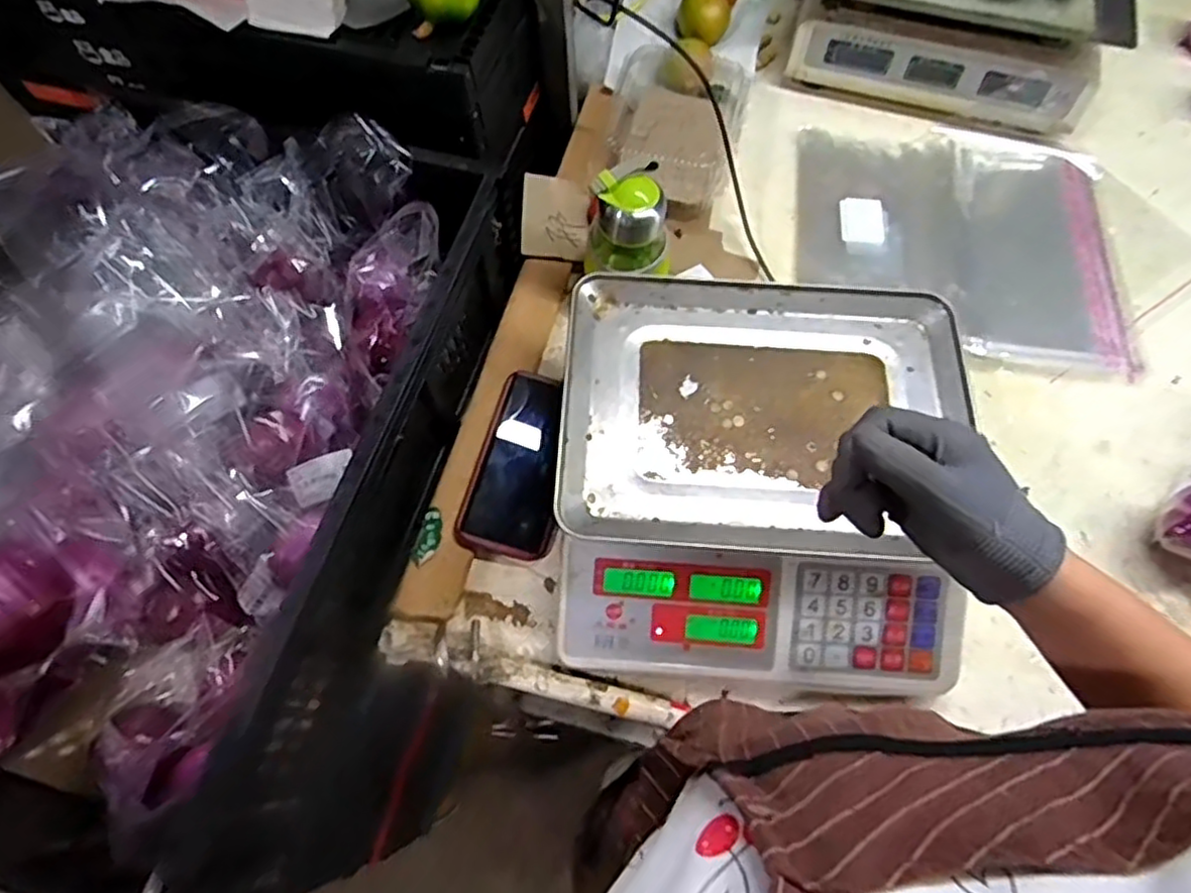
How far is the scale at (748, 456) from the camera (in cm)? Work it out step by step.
Endpoints: (761, 282), (761, 695)
Actual span ≈ 34.2 cm
Span in the image = 695 - 282 = 413 px
Focal length ≈ 690 px
Depth = focal length * actual span / span in the image = 690 * 34.2 / 413 = 57.1 cm
